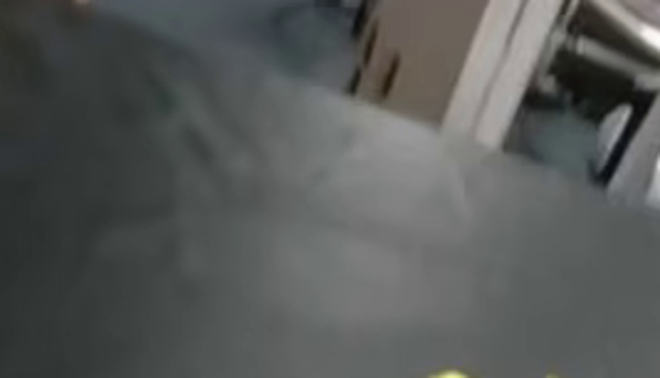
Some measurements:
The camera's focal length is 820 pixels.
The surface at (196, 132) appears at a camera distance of 48.9 cm.
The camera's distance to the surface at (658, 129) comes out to 154.2 cm.
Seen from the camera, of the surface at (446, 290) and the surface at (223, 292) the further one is the surface at (446, 290).
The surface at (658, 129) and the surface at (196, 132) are 128.3 cm apart.
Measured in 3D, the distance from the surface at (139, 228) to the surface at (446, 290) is 15.6 cm.
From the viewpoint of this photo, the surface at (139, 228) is 38.5 cm away.
